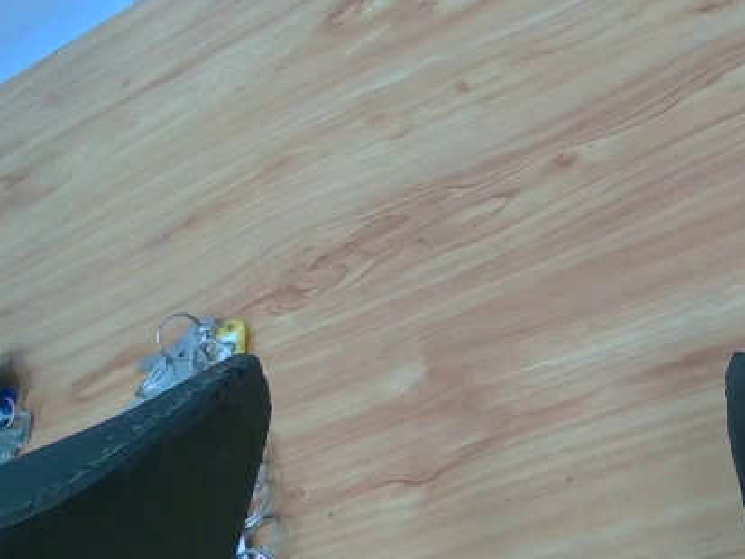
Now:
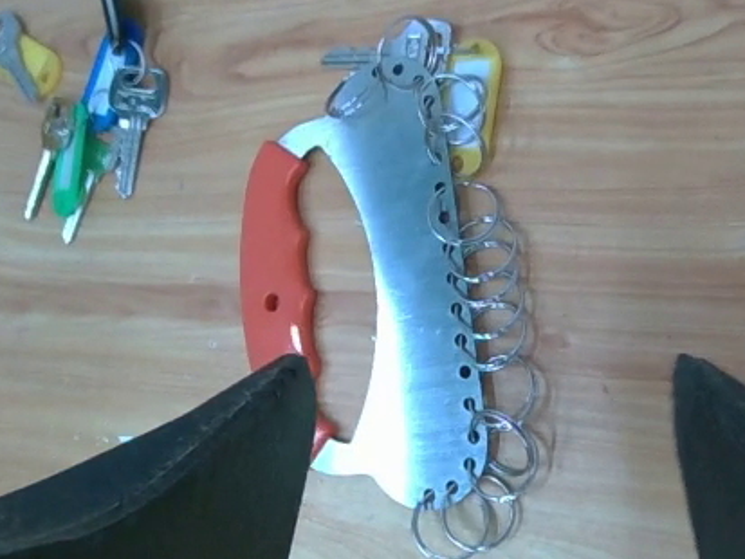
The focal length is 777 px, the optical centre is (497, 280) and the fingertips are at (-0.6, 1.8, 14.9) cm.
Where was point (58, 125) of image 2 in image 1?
out of view
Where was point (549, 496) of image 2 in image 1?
out of view
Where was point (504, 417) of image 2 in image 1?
out of view
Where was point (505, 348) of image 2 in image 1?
[263, 513]
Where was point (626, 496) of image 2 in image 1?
out of view
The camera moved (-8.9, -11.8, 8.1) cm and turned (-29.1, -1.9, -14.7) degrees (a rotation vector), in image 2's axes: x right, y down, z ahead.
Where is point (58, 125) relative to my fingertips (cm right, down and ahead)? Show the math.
Same point in image 1: out of view, so can't triangulate
Depth by eye ≈ 32.6 cm
Right of the camera ≈ -18.6 cm
Down from the camera ≈ -6.6 cm
From the fingertips = (right, down, depth) − fingertips = (-18.6, -6.6, 32.6) − (-0.6, 1.8, 14.9) = (-18.0, -8.4, 17.7) cm
Between the fingers? no
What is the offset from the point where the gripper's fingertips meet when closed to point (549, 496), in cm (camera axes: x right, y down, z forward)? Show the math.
Same point in image 1: out of view, so can't triangulate
Depth by eye ≈ 23.5 cm
Right of the camera = (x − centre x) × depth / focal length = (549 − 497) × 23.5 / 777 = 1.6 cm
Down from the camera = (y − centre y) × depth / focal length = (496 − 280) × 23.5 / 777 = 6.5 cm
From the fingertips = (right, down, depth) − fingertips = (1.6, 6.5, 23.5) − (-0.6, 1.8, 14.9) = (2.2, 4.7, 8.6) cm
Between the fingers? no
